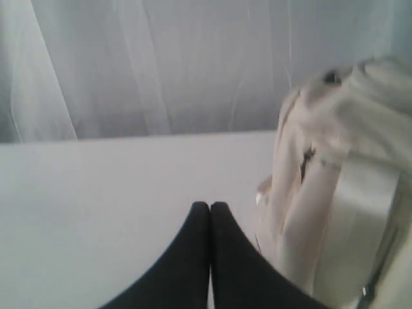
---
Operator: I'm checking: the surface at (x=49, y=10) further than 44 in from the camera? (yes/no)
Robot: No
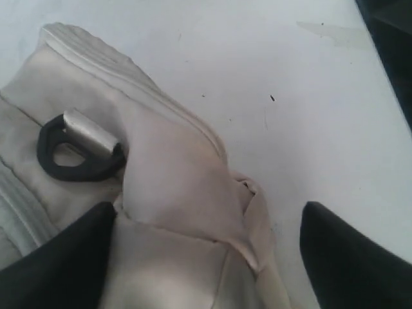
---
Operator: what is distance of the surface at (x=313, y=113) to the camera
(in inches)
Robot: Roughly 10.3 in
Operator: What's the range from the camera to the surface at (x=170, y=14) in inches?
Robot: Roughly 13.8 in
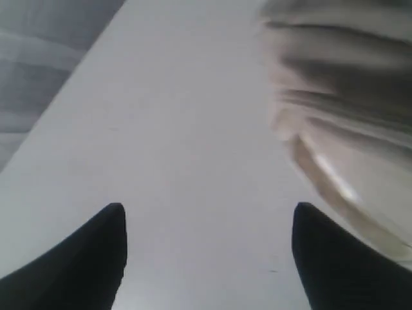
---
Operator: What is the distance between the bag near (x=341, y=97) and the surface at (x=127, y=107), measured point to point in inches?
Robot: Roughly 12.1 in
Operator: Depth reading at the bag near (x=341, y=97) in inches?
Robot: Roughly 11.2 in
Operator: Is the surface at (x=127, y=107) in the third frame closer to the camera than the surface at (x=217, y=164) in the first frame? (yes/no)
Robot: Yes
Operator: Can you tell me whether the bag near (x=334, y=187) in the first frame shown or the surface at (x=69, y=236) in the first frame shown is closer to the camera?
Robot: The bag near (x=334, y=187) in the first frame shown
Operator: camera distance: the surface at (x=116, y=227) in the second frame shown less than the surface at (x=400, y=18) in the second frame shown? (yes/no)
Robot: Yes
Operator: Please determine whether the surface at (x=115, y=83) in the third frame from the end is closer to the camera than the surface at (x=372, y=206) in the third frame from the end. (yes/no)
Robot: No
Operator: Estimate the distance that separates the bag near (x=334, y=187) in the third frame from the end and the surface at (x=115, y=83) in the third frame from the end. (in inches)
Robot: Roughly 25.2 in
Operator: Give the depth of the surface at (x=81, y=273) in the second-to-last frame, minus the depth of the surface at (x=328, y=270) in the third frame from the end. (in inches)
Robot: -6.1 in
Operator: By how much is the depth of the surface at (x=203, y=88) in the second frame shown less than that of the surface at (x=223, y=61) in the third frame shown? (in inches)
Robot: 3.3 in
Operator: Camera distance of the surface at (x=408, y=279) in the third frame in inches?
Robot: Roughly 2.8 in
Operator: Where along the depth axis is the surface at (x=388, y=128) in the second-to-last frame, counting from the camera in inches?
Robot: Roughly 9.4 in
